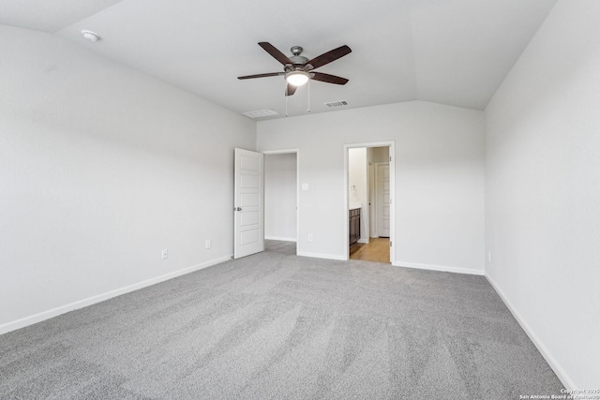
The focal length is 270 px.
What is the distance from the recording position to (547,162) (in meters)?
1.87

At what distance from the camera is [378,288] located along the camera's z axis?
3.33 metres

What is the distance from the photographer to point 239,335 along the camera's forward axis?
86.3 inches

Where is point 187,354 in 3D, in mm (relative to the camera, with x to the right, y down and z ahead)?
(-821, 1125, 1935)

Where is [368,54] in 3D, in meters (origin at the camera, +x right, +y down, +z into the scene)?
(0.72, -1.51, 2.77)

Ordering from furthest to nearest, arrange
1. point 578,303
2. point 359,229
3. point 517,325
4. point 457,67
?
1. point 359,229
2. point 457,67
3. point 517,325
4. point 578,303

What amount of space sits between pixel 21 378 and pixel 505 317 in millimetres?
3804

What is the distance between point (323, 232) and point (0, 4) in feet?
14.7

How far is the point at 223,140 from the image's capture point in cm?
463

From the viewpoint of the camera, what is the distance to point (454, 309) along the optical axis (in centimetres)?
270

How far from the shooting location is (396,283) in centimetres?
350

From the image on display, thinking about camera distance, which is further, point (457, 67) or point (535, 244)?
point (457, 67)

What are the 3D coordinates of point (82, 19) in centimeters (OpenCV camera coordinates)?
(-187, -155, 228)

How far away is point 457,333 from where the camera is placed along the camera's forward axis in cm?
222

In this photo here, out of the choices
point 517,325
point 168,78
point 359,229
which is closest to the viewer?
point 517,325

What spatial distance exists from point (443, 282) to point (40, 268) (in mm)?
4464

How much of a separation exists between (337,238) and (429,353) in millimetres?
2922

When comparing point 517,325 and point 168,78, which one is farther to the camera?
point 168,78

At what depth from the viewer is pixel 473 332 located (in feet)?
7.38

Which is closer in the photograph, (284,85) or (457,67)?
(457,67)

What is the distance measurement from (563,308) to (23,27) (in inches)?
183

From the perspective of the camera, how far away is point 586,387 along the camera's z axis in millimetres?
1404

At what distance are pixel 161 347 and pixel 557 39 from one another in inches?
138
